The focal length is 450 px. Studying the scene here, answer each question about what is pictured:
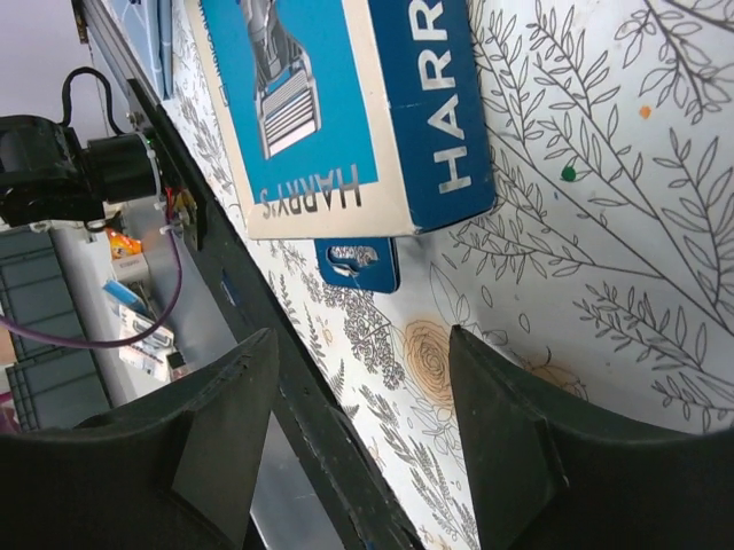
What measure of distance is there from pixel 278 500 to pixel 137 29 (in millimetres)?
494

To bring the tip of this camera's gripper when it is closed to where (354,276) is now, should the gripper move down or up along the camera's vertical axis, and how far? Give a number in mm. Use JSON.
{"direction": "up", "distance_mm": 20}

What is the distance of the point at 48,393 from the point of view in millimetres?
2030

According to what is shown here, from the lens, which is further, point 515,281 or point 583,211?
point 515,281

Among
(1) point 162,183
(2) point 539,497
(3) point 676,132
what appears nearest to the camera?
(2) point 539,497

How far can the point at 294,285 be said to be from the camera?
28.1 cm

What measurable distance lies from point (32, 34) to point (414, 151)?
2.290 ft

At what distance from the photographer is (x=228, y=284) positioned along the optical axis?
40.5cm

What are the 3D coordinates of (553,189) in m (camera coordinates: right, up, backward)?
(0.049, 0.024, -0.118)

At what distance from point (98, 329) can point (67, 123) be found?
2169 mm

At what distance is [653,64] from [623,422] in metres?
0.072

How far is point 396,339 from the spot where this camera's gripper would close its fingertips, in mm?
57

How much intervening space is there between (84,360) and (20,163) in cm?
215.5

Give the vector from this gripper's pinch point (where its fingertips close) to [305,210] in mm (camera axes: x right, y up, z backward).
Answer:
(-20, 43, -8)

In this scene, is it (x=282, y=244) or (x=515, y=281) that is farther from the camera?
(x=282, y=244)

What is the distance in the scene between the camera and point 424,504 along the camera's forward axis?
23.0cm

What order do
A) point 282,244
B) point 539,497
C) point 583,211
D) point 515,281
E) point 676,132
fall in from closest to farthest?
point 539,497 → point 676,132 → point 583,211 → point 515,281 → point 282,244

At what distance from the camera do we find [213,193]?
0.374 m

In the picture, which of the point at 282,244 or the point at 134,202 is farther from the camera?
the point at 134,202

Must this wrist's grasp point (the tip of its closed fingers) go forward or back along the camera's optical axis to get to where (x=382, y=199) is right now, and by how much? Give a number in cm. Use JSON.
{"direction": "back", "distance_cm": 2.9}

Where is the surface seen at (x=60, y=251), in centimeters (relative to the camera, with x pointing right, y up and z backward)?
(-166.0, 15.4, -240.9)

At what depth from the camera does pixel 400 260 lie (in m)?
0.182

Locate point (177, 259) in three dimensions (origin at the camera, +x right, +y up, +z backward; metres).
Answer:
(-0.225, 0.024, -0.532)

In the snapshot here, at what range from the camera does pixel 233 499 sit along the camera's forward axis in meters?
0.098

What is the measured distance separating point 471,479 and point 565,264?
0.062 metres

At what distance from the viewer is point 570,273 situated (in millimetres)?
122

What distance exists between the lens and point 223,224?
1.228ft
